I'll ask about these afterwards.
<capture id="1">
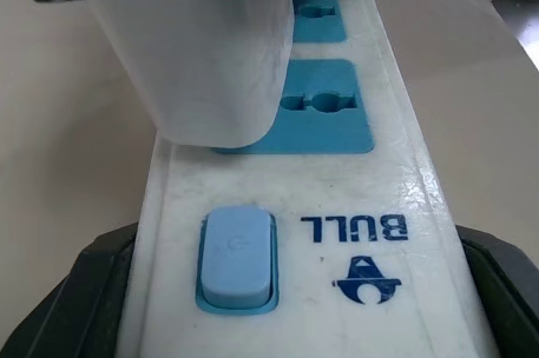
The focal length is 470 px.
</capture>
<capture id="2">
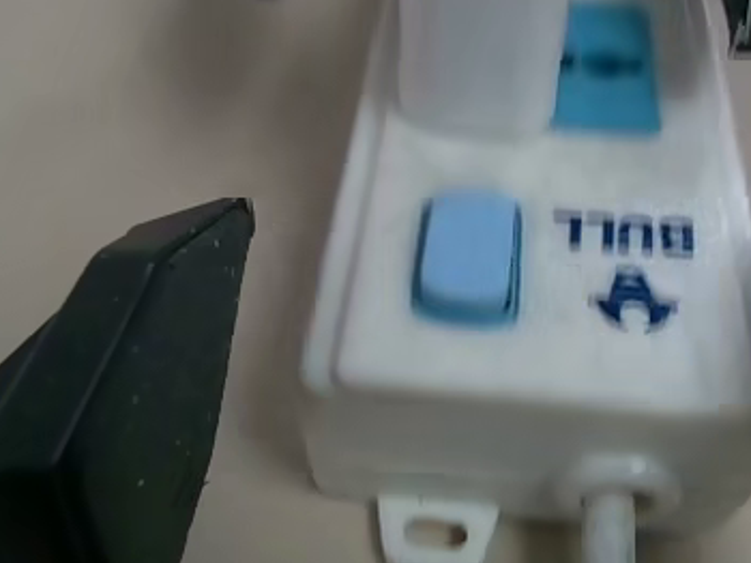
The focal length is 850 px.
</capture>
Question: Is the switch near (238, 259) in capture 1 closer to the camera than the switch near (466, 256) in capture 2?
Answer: Yep.

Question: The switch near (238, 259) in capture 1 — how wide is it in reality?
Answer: Approx. 1.2 cm.

